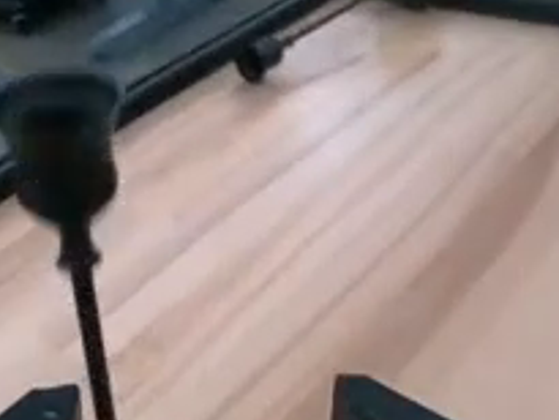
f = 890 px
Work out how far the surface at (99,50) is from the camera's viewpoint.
298.0 cm from the camera.
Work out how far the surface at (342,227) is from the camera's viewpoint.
51.1 cm from the camera.
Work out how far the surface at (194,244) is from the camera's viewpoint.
48.9 cm from the camera.
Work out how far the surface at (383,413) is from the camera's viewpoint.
9.5 cm from the camera.
